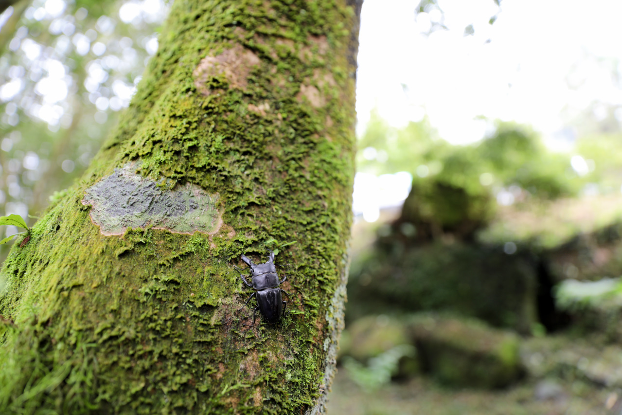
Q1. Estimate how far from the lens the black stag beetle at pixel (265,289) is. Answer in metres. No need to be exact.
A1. 0.24 m.

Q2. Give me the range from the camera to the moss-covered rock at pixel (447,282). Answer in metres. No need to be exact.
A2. I'd estimate 1.68 m.

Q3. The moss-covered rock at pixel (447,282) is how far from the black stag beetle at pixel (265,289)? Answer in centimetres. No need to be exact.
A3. It's about 159 cm.

